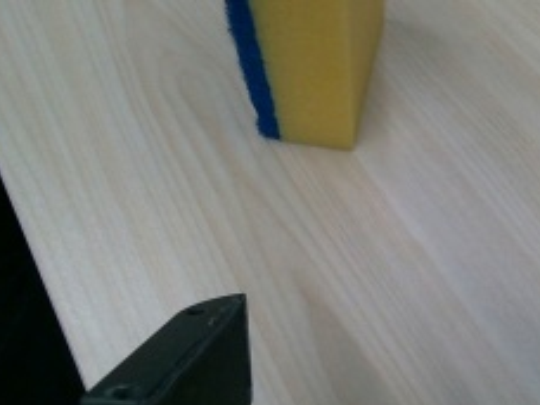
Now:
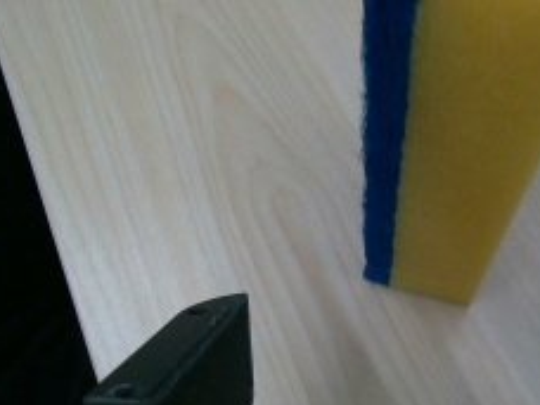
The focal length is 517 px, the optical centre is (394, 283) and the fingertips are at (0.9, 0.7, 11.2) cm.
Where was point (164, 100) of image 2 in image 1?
[79, 8]
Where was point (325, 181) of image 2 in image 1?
[225, 63]
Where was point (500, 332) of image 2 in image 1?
[386, 178]
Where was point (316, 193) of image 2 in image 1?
[217, 73]
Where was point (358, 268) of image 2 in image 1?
[255, 129]
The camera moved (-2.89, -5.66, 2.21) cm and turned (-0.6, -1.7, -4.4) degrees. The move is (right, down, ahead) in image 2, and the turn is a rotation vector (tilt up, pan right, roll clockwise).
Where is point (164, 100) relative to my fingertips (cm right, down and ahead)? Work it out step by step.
Match in image 1: (79, 8)
Lens distortion: small
Corrected for the turn = (79, 8) rotated by (0.6, 1.7, 4.4) degrees = (120, -17)
Parallax in y = -17 - 100 = -117 px
Pixels from centre = -17 - 283 = -300 px
Depth = (focal length * move down - pixels from centre * move ahead) / parallax = (517 * (-5.66) - (-300) * 2.21) / (-117) = (-2926.22 - (-663)) / (-117) = -2263.22 / (-117) = 19.3 cm
Right of the camera = (x - centre x) * depth / focal length = (164 - 394) * 19.3 / 517 = -8.6 cm
Down from the camera = (y - centre y) * depth / focal length = (100 - 283) * 19.3 / 517 = -6.8 cm
From the fingertips = (right, down, depth) - fingertips = (-8.6, -6.8, 19.3) - (0.9, 0.7, 11.2) = (-9.5, -7.5, 8.1) cm
Between the fingers? no
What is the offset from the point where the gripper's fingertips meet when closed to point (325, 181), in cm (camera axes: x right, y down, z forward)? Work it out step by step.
Match in image 1: (225, 63)
Lens distortion: small
Corrected for the turn = (225, 63) rotated by (0.6, 1.7, 4.4) degrees = (259, 47)
Parallax in y = 47 - 181 = -134 px
Pixels from centre = 47 - 283 = -236 px
Depth = (focal length * move down - pixels from centre * move ahead) / parallax = (517 * (-5.66) - (-236) * 2.21) / (-134) = (-2926.22 - (-521.56)) / (-134) = -2404.66 / (-134) = 17.9 cm
Right of the camera = (x - centre x) * depth / focal length = (325 - 394) * 17.9 / 517 = -2.4 cm
Down from the camera = (y - centre y) * depth / focal length = (181 - 283) * 17.9 / 517 = -3.5 cm
From the fingertips = (right, down, depth) - fingertips = (-2.4, -3.5, 17.9) - (0.9, 0.7, 11.2) = (-3.3, -4.2, 6.7) cm
Between the fingers? no
